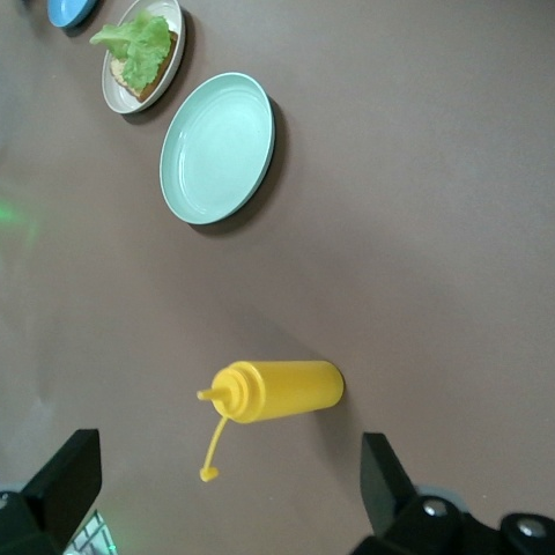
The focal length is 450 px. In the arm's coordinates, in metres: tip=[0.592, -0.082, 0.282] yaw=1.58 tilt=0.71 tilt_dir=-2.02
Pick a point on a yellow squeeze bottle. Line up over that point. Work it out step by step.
Yellow squeeze bottle: pixel (250, 392)
Spot straight below the gripper: (449, 391)
Error right in the image ≈ -0.109 m
Error up in the image ≈ 0.006 m
Image right, in the arm's axes = (cos(yaw), sin(yaw)) = (cos(1.58), sin(1.58)) = (-0.009, 1.000)
Image up, in the arm's axes = (-sin(yaw), cos(yaw)) = (-1.000, -0.009)
Move = error right × image right + error up × image up = -0.109 × (-0.009, 1.000) + 0.006 × (-1.000, -0.009) = (-0.005, -0.109) m
Goal = tip + move = (0.592, -0.082) + (-0.005, -0.109) = (0.587, -0.191) m
Length of the move = √((-0.005)² + (-0.109)²) = 0.109 m
Lined up already (within 0.02 m)? 0.109 ≥ 0.02, so no
